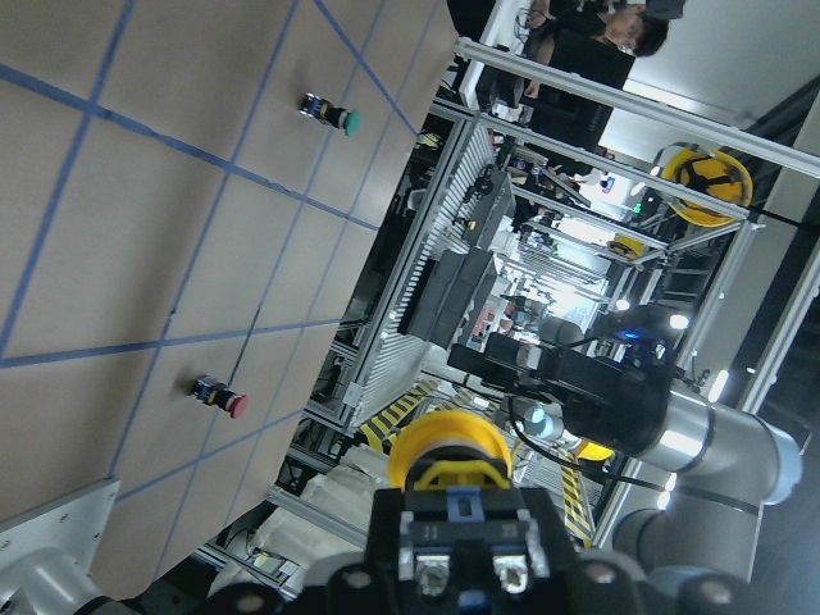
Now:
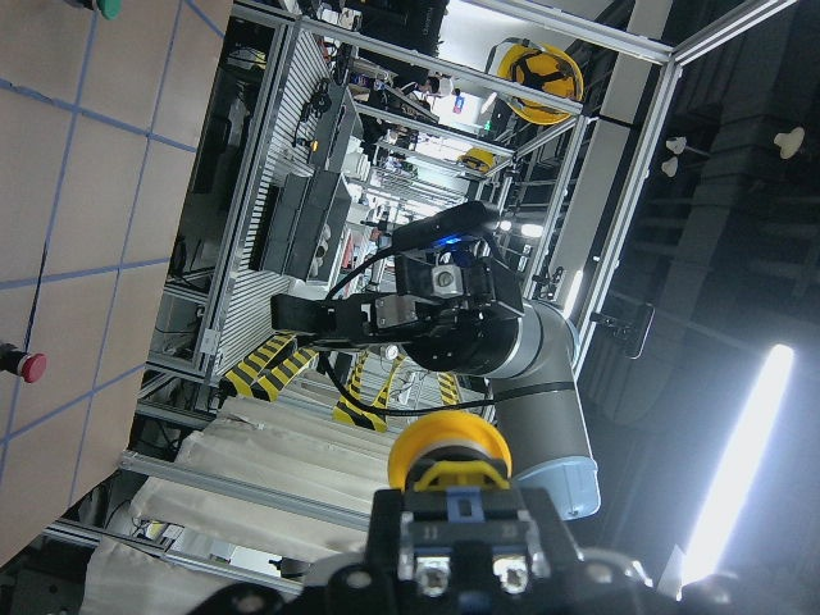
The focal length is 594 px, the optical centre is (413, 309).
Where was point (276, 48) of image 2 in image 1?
[453, 138]
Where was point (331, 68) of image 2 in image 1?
[495, 153]
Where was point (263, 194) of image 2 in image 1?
[421, 266]
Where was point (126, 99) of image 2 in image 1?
[338, 189]
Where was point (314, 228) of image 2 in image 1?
[462, 302]
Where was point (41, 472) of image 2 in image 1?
[214, 493]
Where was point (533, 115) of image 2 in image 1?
[694, 216]
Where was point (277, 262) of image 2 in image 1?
[423, 328]
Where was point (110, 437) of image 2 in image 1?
[265, 470]
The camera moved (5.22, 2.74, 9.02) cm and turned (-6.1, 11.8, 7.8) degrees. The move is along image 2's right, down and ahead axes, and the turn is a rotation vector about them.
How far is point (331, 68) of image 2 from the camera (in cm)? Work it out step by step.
In image 1: (495, 153)
Lens distortion: small
Corrected for the turn = (495, 153) rotated by (6.1, -11.8, -7.8) degrees = (346, 82)
Parallax in x = 346 − 331 = 15 px
Pixels from centre = 346 − 413 = -67 px
Depth = (focal length × move right − pixels from centre × move ahead) ÷ parallax = (594 × 5.22 − (-67) × 9.02) ÷ 15 = (3100.68 − (-604.34)) ÷ 15 = 3705.02 ÷ 15 = 247.0 cm
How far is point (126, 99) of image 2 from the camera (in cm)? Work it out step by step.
In image 1: (338, 189)
Lens distortion: small
Corrected for the turn = (338, 189) rotated by (6.1, -11.8, -7.8) degrees = (183, 134)
Parallax in x = 183 − 126 = 57 px
Pixels from centre = 183 − 413 = -230 px
Depth = (focal length × move right − pixels from centre × move ahead) ÷ parallax = (594 × 5.22 − (-230) × 9.02) ÷ 57 = (3100.68 − (-2074.6)) ÷ 57 = 5175.28 ÷ 57 = 90.8 cm
